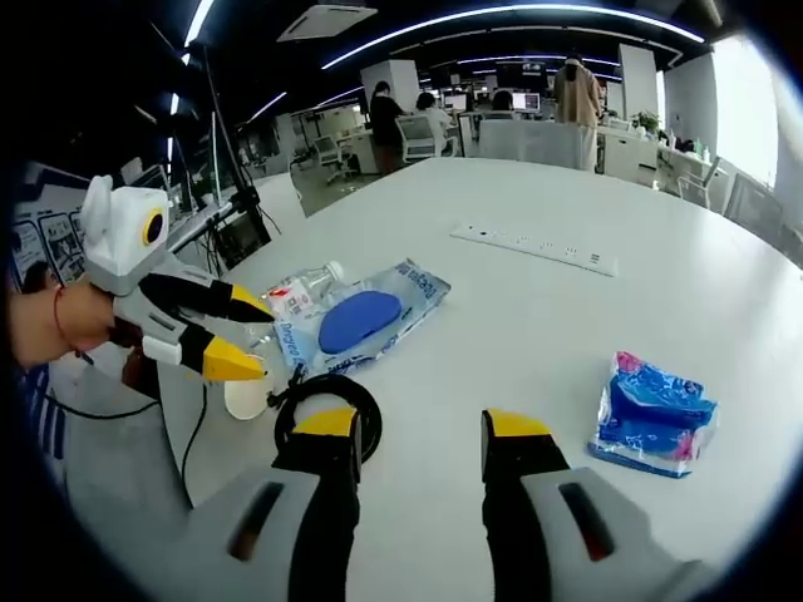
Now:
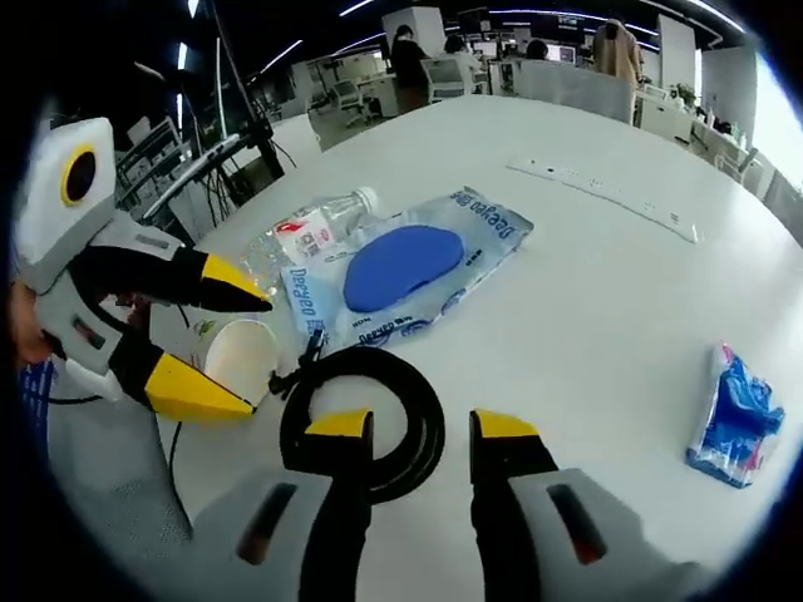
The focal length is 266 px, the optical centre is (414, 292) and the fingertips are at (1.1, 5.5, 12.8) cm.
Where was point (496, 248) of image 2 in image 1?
[422, 305]
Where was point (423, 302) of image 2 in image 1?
[371, 345]
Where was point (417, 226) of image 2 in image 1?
[370, 291]
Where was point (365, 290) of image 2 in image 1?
[333, 337]
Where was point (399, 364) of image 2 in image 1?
[356, 386]
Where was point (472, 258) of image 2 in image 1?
[405, 313]
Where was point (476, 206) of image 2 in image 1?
[412, 274]
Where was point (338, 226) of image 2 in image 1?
[314, 292]
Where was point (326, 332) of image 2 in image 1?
[306, 366]
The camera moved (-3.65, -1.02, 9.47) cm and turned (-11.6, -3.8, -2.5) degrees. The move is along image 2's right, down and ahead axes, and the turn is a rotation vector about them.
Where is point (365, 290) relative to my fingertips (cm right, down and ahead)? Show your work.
In image 1: (333, 337)
Lens distortion: too large to triangulate
Depth by eye: about 21.6 cm
Right of the camera = (x - centre x) * depth / focal length = (365 - 414) * 21.6 / 266 = -4.0 cm
Down from the camera = (y - centre y) * depth / focal length = (290 - 292) * 21.6 / 266 = -0.2 cm
Offset = (right, down, depth) - fingertips = (-4.0, -0.2, 21.6) - (1.1, 5.5, 12.8) = (-5.1, -5.7, 8.8) cm
Between the fingers? no
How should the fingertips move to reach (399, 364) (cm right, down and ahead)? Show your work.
In image 1: (356, 386)
Lens distortion: too large to triangulate
Depth by eye: about 16.9 cm
Right of the camera = (x - centre x) * depth / focal length = (399 - 414) * 16.9 / 266 = -1.0 cm
Down from the camera = (y - centre y) * depth / focal length = (364 - 292) * 16.9 / 266 = 4.6 cm
Offset = (right, down, depth) - fingertips = (-1.0, 4.6, 16.9) - (1.1, 5.5, 12.8) = (-2.1, -0.9, 4.1) cm
Between the fingers? no
